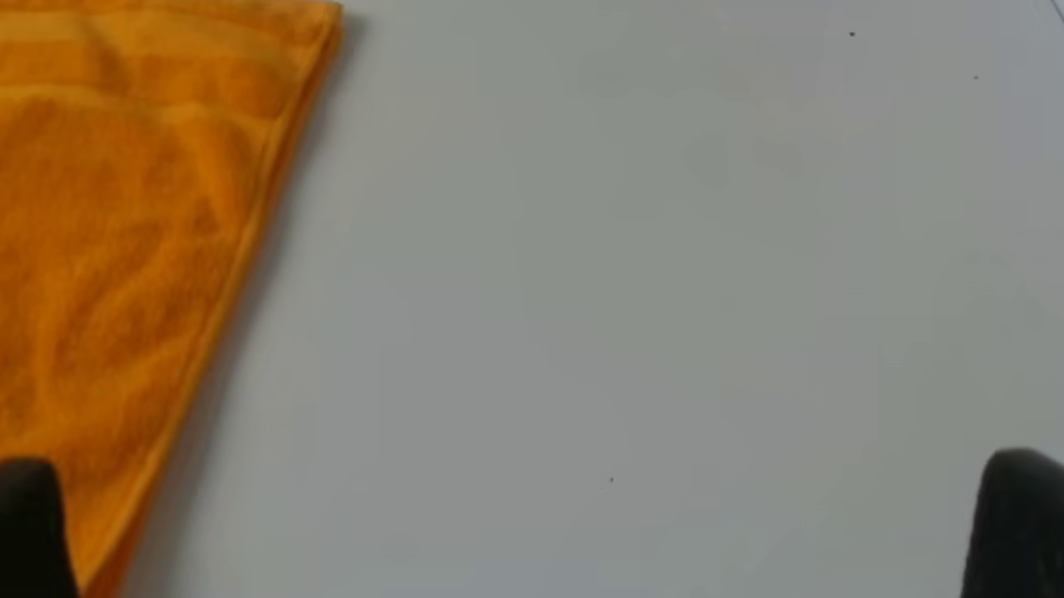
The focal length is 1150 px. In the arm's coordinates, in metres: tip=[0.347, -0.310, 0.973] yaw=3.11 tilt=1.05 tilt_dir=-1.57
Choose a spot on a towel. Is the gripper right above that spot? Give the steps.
Towel: pixel (39, 268)
Where the gripper would land: below the picture
Error right in the picture ≈ -0.189 m
Error up in the picture ≈ 0.207 m
Picture right, in the arm's axes = (cos(yaw), sin(yaw)) = (cos(3.11), sin(3.11)) = (-1.000, 0.032)
Picture up, in the arm's axes = (-sin(yaw), cos(yaw)) = (-0.032, -1.000)
Move = error right × picture right + error up × picture up = -0.189 × (-1.000, 0.032) + 0.207 × (-0.032, -1.000) = (0.182, -0.213) m
Target = tip + move = (0.347, -0.310) + (0.182, -0.213) = (0.529, -0.523) m
Distance to move = √(0.182² + (-0.213)²) = 0.280 m
Lined up (within 0.02 m)? 0.280 ≥ 0.02, so no
